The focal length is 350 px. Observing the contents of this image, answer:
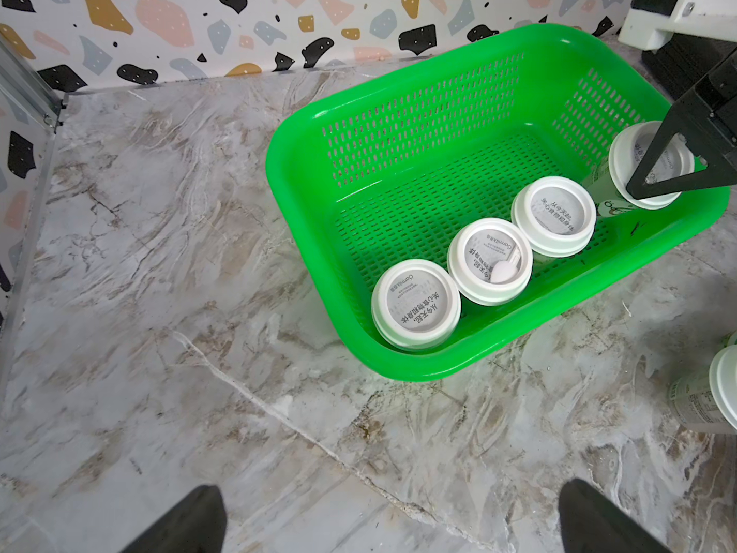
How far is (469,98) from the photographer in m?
0.396

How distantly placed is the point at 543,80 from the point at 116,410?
54.8cm

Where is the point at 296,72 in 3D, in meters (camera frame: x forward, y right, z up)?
(0.547, -0.104, 0.281)

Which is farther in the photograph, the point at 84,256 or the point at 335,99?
the point at 84,256

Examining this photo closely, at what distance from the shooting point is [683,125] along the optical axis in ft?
0.759

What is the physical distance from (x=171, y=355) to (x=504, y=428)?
32.1cm

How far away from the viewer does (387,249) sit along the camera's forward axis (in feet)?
1.241

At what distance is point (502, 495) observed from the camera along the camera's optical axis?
0.915ft

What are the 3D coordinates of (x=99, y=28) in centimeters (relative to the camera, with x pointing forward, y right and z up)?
(47.1, -32.7, 28.3)

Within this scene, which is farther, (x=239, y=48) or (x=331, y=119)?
(x=239, y=48)

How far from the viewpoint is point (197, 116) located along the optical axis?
1.576ft

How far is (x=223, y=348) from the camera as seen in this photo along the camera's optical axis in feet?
1.133

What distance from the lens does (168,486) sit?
296mm

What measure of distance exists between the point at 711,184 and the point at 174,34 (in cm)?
59.7

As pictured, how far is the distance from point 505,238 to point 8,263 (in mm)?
559

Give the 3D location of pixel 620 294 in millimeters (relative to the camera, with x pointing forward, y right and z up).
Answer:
(352, 269, -18)

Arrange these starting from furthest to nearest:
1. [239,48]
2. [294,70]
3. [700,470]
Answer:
[294,70] → [239,48] → [700,470]

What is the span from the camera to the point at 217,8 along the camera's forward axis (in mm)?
472

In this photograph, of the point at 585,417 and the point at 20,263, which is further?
the point at 20,263

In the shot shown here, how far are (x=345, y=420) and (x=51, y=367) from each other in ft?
0.932

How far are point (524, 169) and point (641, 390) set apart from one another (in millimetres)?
257

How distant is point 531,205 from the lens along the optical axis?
1.012 feet

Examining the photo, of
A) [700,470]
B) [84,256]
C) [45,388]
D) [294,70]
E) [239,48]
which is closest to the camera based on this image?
[700,470]
